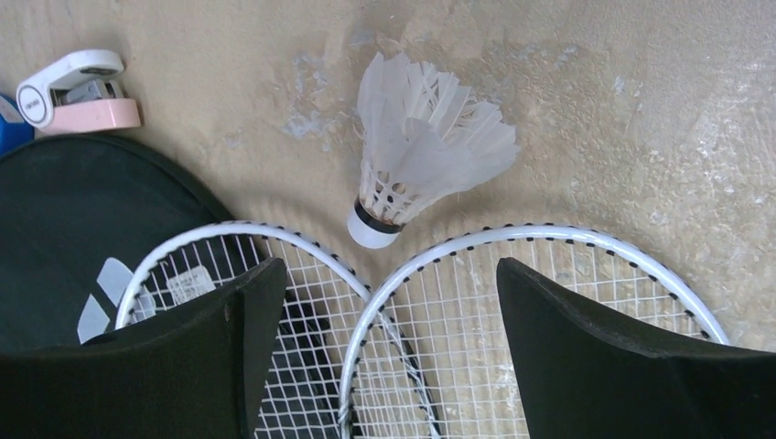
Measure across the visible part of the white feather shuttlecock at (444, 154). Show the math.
Actual size ≈ 6.7 cm
Edges: (363, 148), (513, 160)
Size in the image = √((513 − 363)² + (160 − 148)²) = 150 px
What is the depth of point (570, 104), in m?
0.169
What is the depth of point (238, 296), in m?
0.105
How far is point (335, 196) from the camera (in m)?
0.211
